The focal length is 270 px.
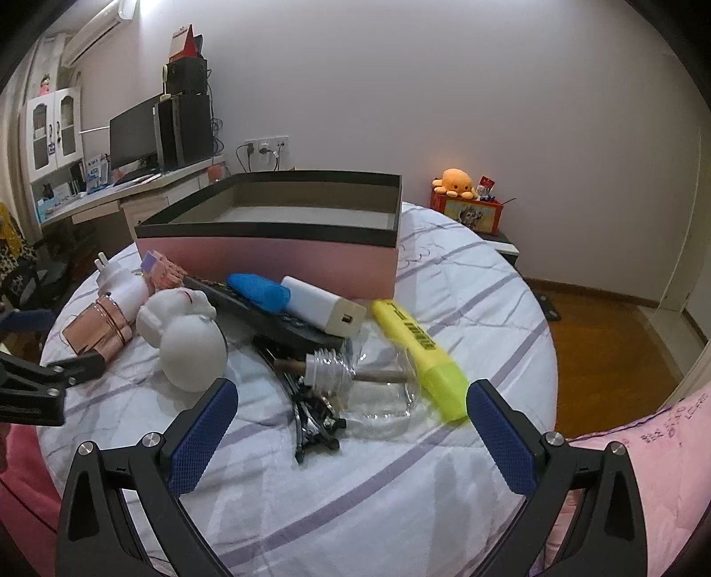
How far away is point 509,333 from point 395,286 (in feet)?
0.342

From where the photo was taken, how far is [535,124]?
945mm

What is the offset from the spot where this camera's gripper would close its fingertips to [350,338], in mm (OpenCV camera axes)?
(-1, -14, 51)

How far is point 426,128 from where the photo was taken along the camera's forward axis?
1.084 metres

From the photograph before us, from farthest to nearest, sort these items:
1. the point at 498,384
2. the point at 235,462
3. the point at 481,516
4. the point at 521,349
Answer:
1. the point at 521,349
2. the point at 498,384
3. the point at 235,462
4. the point at 481,516

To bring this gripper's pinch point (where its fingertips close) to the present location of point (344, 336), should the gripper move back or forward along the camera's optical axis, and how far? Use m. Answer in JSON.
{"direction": "forward", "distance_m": 0.046}

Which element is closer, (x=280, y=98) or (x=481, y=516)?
(x=481, y=516)

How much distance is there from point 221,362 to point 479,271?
0.245m

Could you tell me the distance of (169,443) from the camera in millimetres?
61

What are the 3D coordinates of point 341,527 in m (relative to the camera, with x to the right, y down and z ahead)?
(-0.004, 0.093, 0.087)

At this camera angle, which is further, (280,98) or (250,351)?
(280,98)

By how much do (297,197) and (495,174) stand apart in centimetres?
124.8

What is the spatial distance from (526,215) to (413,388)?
5.210ft

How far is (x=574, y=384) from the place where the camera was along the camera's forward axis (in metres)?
0.919

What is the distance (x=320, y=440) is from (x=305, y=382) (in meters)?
0.030

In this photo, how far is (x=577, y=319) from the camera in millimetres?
1283

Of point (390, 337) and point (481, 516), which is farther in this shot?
point (390, 337)

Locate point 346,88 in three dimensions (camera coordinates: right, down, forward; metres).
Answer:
(-0.015, -1.018, 0.998)

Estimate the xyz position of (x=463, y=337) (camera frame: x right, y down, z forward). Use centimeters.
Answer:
(8.1, 2.3, 18.4)

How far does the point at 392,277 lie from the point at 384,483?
14.5 centimetres

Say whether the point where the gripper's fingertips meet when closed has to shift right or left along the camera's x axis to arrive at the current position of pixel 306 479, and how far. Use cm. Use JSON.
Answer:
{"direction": "left", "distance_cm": 2.1}

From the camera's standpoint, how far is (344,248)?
0.198 metres

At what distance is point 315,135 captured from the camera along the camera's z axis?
1.159 metres

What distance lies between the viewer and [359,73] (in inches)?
37.08

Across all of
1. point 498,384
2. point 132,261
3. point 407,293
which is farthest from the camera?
point 132,261

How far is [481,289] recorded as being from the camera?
23.2cm

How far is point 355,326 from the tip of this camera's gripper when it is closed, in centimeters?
5.7
